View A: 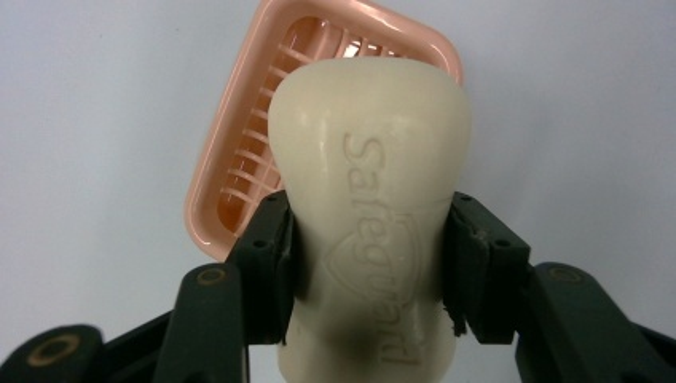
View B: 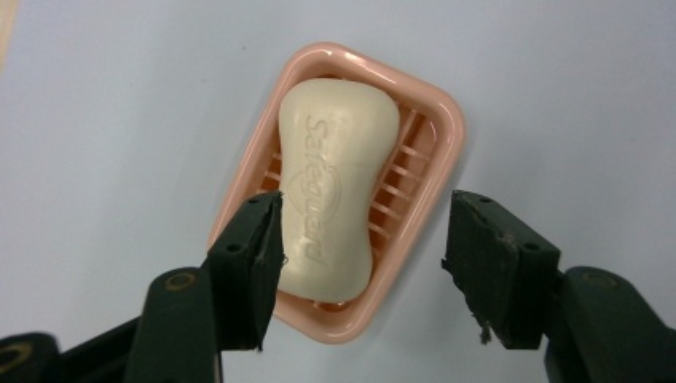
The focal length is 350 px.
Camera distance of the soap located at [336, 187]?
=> 13.8cm.
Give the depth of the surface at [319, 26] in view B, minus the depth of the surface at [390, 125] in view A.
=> 11.7cm.
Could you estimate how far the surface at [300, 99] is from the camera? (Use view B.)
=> 14.1cm.
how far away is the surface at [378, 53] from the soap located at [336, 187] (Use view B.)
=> 8.1cm.
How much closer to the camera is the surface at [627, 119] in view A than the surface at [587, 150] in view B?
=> 2.1cm.
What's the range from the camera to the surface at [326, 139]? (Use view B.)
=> 13.7cm.
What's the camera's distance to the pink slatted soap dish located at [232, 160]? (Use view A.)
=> 15.6cm.
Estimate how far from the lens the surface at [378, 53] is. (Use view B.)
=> 17.6cm.
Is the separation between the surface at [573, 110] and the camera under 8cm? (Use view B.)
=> No.
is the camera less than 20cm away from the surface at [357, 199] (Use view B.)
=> Yes.
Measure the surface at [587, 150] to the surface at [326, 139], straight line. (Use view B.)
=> 12.3cm.
